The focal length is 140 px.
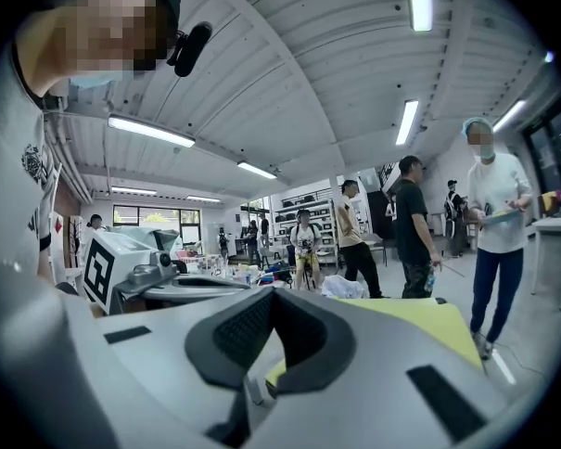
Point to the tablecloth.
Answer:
(424, 323)

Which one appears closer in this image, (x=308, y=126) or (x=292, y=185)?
(x=308, y=126)

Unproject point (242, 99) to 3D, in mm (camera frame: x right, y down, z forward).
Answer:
(-487, -1623, 1416)

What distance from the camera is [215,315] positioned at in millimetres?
66

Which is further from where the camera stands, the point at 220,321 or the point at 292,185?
the point at 292,185

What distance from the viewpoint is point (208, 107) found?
1.392m

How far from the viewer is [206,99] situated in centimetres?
126.9

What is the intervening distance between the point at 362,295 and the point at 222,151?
3.082 metres

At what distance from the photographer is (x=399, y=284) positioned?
5.709 feet

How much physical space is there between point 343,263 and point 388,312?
329.3cm

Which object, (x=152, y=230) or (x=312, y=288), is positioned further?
(x=312, y=288)

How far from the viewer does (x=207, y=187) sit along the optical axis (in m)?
3.968

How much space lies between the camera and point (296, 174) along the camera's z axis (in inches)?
161.25

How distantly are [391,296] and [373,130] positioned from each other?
2.911 metres

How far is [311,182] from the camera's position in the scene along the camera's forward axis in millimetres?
4235

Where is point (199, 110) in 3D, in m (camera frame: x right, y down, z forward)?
(-1.086, -1.539, 1.410)

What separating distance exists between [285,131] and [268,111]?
537 millimetres

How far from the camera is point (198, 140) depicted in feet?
6.466
